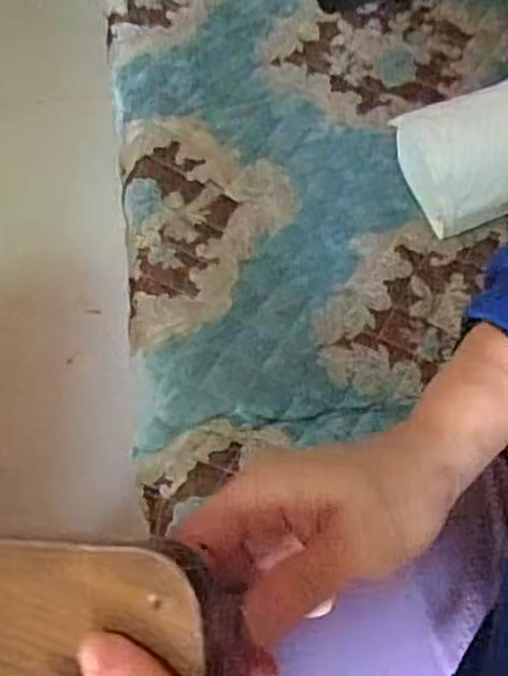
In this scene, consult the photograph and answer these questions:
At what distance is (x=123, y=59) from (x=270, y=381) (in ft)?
1.381

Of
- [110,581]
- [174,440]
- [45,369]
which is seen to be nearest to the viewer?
[110,581]

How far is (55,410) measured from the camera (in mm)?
1083

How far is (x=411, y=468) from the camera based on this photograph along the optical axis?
308mm

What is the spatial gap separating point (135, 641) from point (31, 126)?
1437 mm

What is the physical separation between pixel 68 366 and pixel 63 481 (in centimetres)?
16.3

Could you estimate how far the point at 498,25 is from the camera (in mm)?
814

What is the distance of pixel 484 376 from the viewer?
336 millimetres

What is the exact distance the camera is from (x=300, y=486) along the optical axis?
297 millimetres

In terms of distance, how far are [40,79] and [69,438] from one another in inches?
30.83

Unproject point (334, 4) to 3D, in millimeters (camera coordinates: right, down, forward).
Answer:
(93, -376, 859)

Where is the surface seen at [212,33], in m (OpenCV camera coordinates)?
(-0.042, -0.333, 0.846)

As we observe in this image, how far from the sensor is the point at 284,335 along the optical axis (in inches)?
24.74

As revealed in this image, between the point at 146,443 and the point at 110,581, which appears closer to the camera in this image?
the point at 110,581

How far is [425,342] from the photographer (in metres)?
0.621

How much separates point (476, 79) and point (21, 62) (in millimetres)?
1015

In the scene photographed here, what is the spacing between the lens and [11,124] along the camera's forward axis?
151.0cm

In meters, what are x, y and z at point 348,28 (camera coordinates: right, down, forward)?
(0.104, -0.337, 0.827)

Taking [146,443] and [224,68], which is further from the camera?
[224,68]

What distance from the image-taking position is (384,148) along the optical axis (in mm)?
733

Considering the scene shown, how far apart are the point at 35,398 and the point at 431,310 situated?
0.638 meters

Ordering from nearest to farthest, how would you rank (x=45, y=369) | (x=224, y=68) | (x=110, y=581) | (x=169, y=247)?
(x=110, y=581) < (x=169, y=247) < (x=224, y=68) < (x=45, y=369)

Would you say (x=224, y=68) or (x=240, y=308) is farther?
(x=224, y=68)
